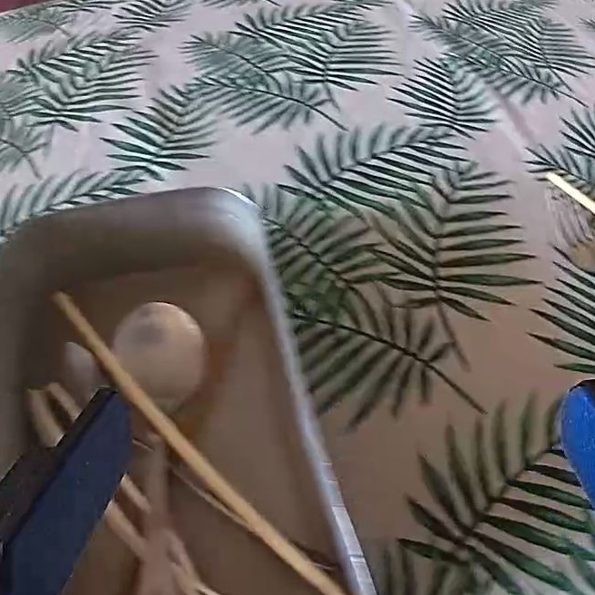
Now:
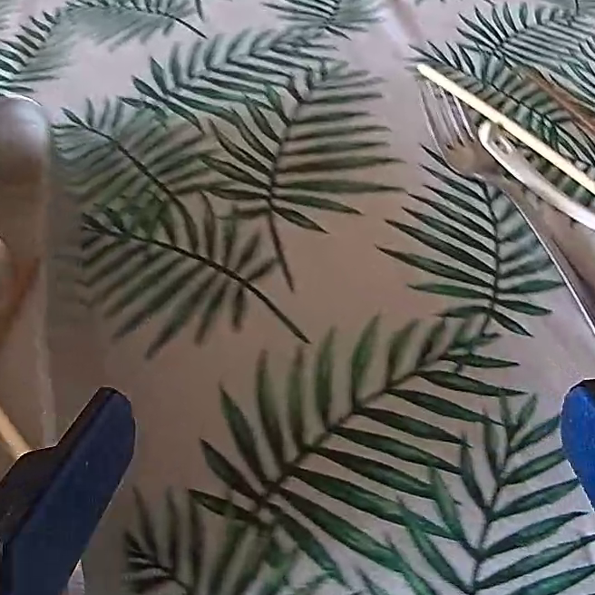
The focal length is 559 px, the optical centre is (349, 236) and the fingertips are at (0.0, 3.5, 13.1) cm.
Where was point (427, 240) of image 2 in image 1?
[565, 327]
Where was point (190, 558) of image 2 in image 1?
out of view
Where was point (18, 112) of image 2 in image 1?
[220, 203]
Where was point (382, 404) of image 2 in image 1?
[546, 461]
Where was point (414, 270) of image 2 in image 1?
[558, 352]
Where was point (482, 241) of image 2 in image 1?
out of view
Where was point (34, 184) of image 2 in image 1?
[230, 270]
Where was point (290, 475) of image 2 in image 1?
[481, 521]
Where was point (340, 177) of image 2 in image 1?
[490, 271]
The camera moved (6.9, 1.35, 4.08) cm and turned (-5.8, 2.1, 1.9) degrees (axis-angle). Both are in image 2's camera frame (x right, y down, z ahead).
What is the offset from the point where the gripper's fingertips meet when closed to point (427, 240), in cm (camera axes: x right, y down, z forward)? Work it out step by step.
In image 1: (565, 327)
Lens distortion: too large to triangulate
Estimated depth ≈ 23.6 cm
Right of the camera = (x − centre x) × depth ÷ focal length = (427 − 349) × 23.6 ÷ 559 = 3.3 cm
Down from the camera = (y − centre y) × depth ÷ focal length = (240 − 236) × 23.6 ÷ 559 = 0.2 cm
From the fingertips = (right, down, depth) − fingertips = (3.3, 0.2, 23.6) − (0.0, 3.5, 13.1) = (3.3, -3.3, 10.5) cm
If I closed now, would that point be between the fingertips? no
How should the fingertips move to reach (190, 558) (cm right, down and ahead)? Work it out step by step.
In image 1: out of view, so can't triangulate
Estimated depth ≈ 15.2 cm
Right of the camera ≈ -5.1 cm
Down from the camera ≈ 10.3 cm
From the fingertips = (right, down, depth) − fingertips = (-5.1, 10.3, 15.2) − (0.0, 3.5, 13.1) = (-5.1, 6.8, 2.1) cm
If I closed now, would that point be between the fingertips? no
